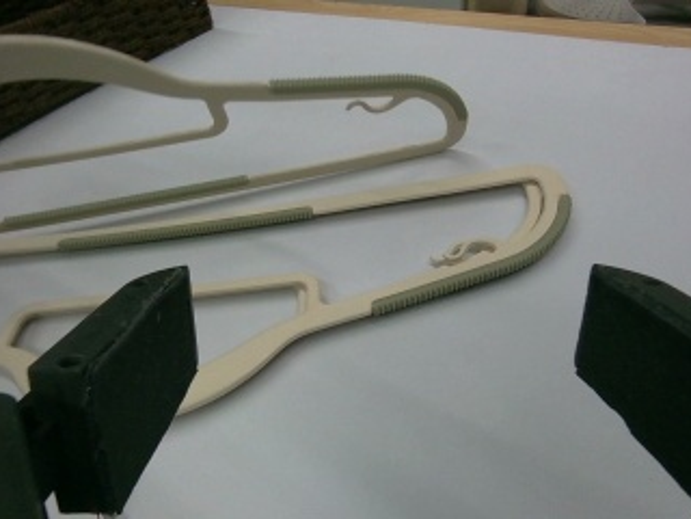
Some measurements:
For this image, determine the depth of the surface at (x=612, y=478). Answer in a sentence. The estimated depth of the surface at (x=612, y=478) from the camera is 0.151 m.
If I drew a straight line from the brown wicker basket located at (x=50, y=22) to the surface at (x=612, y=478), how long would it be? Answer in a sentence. distance from the brown wicker basket located at (x=50, y=22) to the surface at (x=612, y=478) is roughly 0.484 m
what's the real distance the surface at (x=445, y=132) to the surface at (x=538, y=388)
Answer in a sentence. The direct distance between the surface at (x=445, y=132) and the surface at (x=538, y=388) works out to 0.186 m.
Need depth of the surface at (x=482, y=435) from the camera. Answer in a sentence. The camera's distance to the surface at (x=482, y=435) comes out to 0.167 m.
